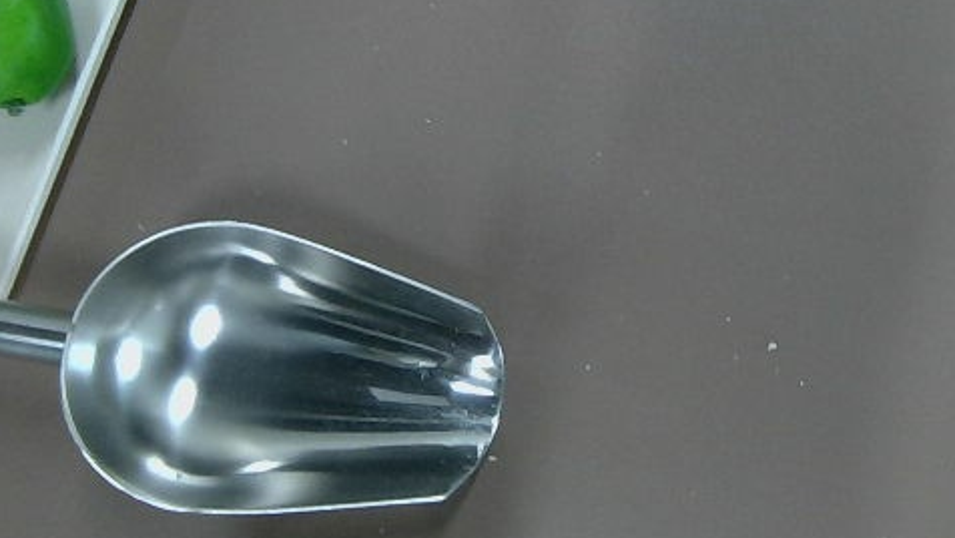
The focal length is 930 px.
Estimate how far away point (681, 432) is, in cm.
35.2
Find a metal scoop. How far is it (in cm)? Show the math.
Position in the image: (253, 370)
Edge pixels: (216, 223), (216, 512)
Span in the image = 512 − 223 = 289 px
Actual span ≈ 10.2 cm
Distance = focal length × actual span ÷ span in the image = 930 × 10.2 ÷ 289 = 32.8 cm
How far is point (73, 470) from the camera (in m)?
0.350
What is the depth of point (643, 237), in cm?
36.5
